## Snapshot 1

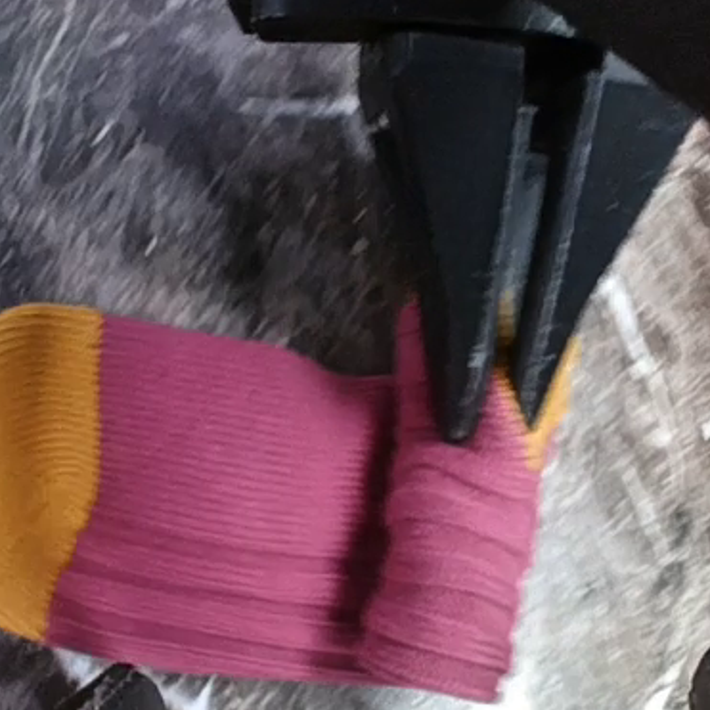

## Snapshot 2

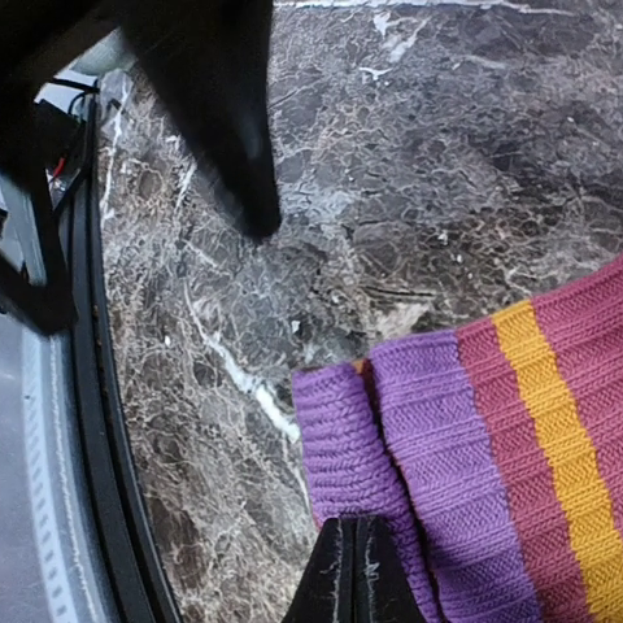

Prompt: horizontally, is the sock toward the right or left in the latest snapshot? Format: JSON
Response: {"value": "right"}

